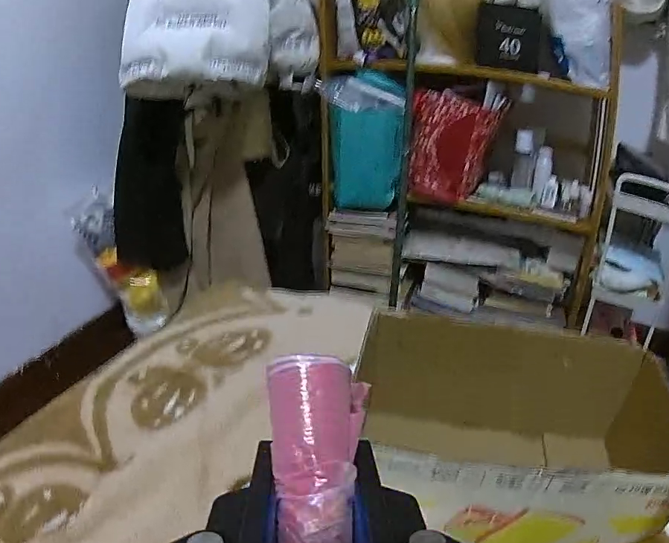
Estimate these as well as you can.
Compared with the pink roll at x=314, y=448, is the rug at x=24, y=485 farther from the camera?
yes
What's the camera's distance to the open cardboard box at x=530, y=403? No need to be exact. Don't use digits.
thirty-seven centimetres
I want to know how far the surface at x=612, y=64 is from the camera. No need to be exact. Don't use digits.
eighty-one centimetres
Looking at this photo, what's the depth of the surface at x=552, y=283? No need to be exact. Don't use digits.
one hundred eight centimetres
